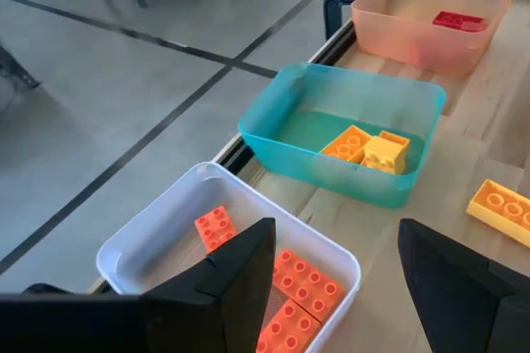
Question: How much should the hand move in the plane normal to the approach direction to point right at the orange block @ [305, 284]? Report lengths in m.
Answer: 0.017 to the left and 0.115 down

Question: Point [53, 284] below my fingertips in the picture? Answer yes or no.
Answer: Yes

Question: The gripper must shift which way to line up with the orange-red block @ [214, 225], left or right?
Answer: left

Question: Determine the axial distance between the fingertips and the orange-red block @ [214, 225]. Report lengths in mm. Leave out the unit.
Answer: 179

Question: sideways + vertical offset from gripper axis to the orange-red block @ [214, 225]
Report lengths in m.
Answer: 0.107 to the left and 0.092 down

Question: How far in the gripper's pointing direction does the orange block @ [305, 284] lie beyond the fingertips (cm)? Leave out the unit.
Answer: 11.9

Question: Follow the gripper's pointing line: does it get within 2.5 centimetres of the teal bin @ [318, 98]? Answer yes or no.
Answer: Yes

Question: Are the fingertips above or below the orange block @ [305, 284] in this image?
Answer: Above

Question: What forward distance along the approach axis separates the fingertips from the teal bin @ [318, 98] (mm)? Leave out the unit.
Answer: 325

